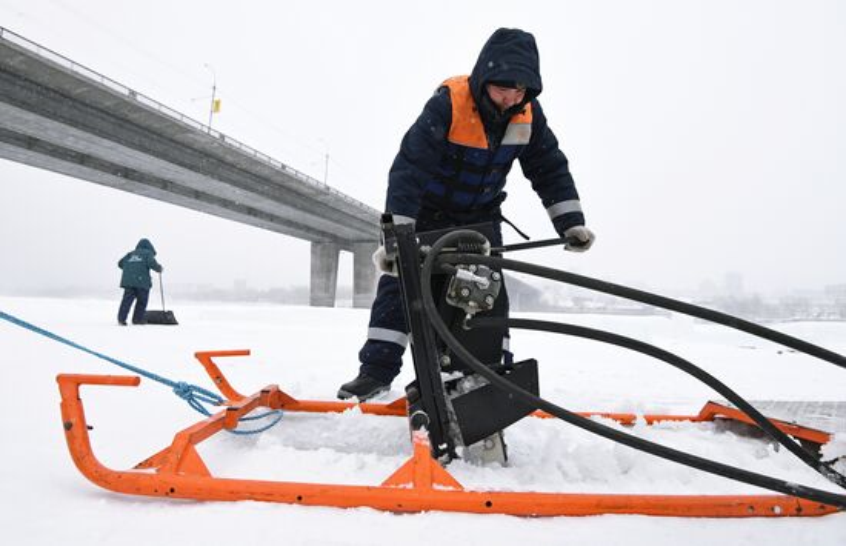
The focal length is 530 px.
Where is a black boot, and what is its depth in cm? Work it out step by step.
Position in the image: (362, 388)
Edge pixels: (339, 391), (389, 383)
Span in pixels = √((389 - 339)² + (391 - 383)²) = 51 px
Real span ≈ 25.5 cm
Distance from the camera = focal length × real span / span in pixels = 530 × 25.5 / 51 = 265.0 cm
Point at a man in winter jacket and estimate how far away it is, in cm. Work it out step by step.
Position in the image: (468, 177)
Edge pixels: (351, 396), (536, 48)
Span in pixels = √((536 - 351)² + (396 - 48)²) = 394 px
Real span ≈ 189.0 cm
Distance from the camera = focal length × real span / span in pixels = 530 × 189.0 / 394 = 254.2 cm
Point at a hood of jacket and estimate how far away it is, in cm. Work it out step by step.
Position in the image: (508, 63)
Edge pixels: (469, 82), (536, 49)
Span in pixels = √((536 - 469)² + (82 - 49)²) = 75 px
Real span ≈ 32.1 cm
Distance from the camera = focal length × real span / span in pixels = 530 × 32.1 / 75 = 226.8 cm
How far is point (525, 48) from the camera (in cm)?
235.0
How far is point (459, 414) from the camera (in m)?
1.776
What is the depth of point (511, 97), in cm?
240.3
